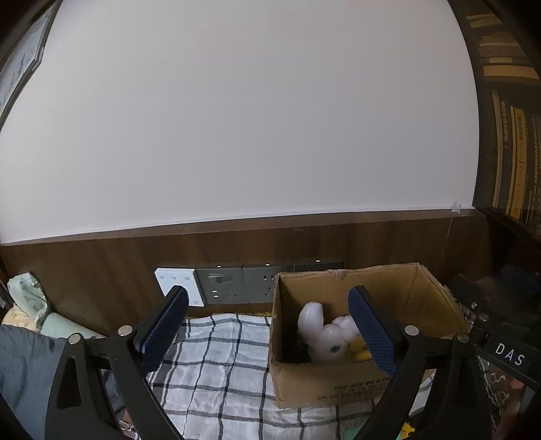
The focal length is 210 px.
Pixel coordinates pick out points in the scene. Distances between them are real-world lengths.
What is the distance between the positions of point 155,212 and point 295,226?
0.260 m

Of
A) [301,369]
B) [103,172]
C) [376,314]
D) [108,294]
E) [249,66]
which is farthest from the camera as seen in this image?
[108,294]

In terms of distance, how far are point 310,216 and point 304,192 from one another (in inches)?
1.56

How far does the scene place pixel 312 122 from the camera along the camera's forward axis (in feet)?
0.933

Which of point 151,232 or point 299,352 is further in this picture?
point 151,232

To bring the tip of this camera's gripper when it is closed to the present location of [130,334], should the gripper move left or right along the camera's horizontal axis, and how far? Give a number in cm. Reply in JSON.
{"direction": "left", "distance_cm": 5.3}

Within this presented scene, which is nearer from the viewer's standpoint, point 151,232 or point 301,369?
point 301,369

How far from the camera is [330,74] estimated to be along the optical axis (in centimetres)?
24.8

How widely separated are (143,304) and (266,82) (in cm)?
52.1

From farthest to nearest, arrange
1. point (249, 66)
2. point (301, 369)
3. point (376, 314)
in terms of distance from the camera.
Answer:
1. point (249, 66)
2. point (301, 369)
3. point (376, 314)

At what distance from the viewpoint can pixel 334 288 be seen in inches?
11.23

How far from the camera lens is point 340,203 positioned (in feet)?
1.106

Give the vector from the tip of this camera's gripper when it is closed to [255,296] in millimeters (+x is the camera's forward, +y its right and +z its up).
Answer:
(235, -22, -87)

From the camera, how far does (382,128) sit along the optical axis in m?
0.278

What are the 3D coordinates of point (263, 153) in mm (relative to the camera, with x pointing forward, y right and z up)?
(309, -7, 117)

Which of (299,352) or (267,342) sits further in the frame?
(267,342)

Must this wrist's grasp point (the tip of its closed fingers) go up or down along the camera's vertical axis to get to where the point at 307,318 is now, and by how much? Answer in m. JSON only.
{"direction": "down", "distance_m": 0.073}

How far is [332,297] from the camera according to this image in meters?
0.292

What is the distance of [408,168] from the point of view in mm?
302

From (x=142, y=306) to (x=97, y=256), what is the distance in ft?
0.531

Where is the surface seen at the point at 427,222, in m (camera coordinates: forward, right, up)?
(0.295, 0.290, 0.013)

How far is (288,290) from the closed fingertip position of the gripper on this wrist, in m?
0.174

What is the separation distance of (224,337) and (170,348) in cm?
11.2

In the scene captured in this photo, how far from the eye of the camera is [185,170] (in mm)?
322

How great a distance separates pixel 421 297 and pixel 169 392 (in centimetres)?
43.7

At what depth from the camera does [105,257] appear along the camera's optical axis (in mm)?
363

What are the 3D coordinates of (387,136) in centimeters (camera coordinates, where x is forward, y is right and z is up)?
(28.3, 20.1, 15.6)
